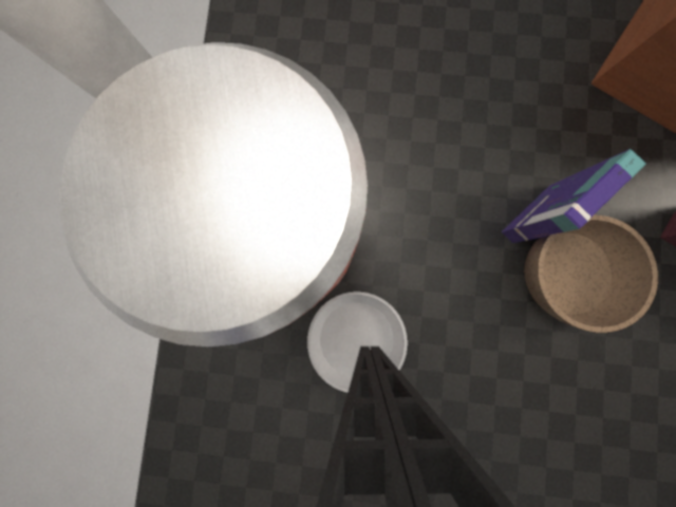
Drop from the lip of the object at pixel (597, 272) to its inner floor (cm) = 1.9
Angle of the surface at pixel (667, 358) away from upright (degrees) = 90
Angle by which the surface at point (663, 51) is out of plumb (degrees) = 0
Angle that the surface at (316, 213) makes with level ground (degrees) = 0
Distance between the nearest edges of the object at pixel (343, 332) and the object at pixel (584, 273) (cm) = 7.1
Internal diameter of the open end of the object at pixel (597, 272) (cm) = 5.4
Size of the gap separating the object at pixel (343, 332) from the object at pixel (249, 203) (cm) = 0.4
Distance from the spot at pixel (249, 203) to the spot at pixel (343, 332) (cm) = 11.9
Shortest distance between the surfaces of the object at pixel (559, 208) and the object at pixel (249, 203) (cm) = 8.6
